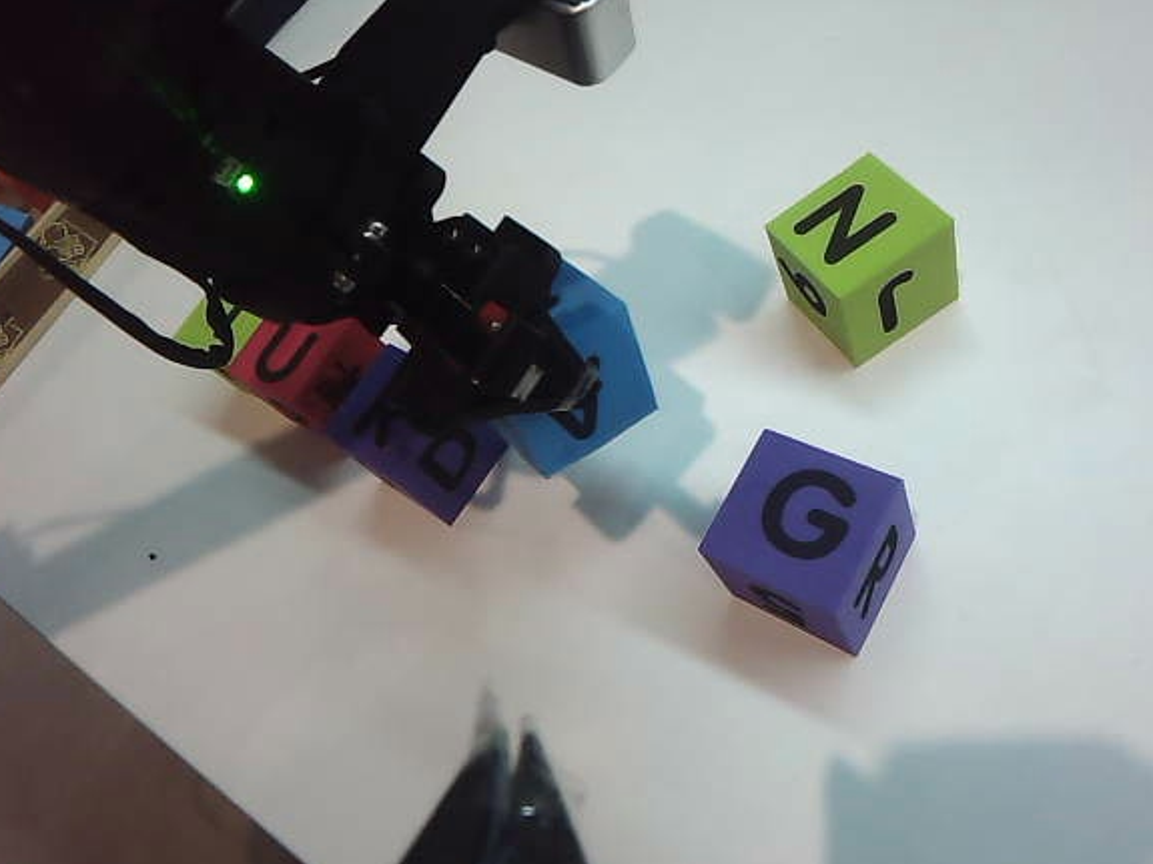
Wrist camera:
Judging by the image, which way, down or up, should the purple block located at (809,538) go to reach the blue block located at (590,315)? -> up
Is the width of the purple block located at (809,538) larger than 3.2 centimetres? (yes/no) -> yes
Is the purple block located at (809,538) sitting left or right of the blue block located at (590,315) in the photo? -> right
